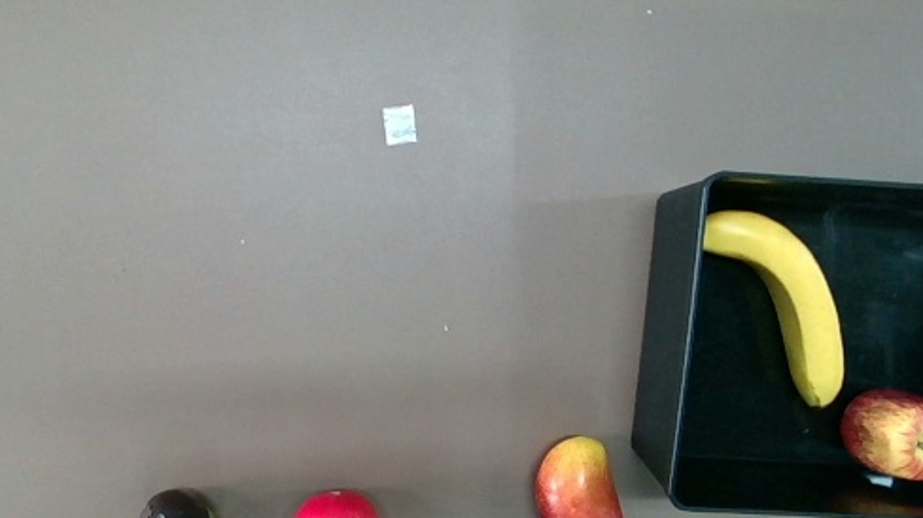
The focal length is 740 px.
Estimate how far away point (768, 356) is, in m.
0.611
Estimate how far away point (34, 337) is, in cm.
60.5
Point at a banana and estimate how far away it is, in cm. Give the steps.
Location: (744, 237)
Edges: (731, 209), (843, 380)
Span in pixels = sqrt((843 - 731)**2 + (380 - 209)**2) = 204 px
Actual span ~ 16.7 cm
Depth = focal length * actual span / span in pixels = 740 * 16.7 / 204 = 60.6 cm
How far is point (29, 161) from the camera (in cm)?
58.8
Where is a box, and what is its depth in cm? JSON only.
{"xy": [727, 435], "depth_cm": 61.7}
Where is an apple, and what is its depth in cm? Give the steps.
Location: (901, 435)
Edges: (898, 390), (898, 477)
Span in pixels = 477 - 390 = 87 px
Actual span ~ 6.7 cm
Depth = focal length * actual span / span in pixels = 740 * 6.7 / 87 = 57.0 cm
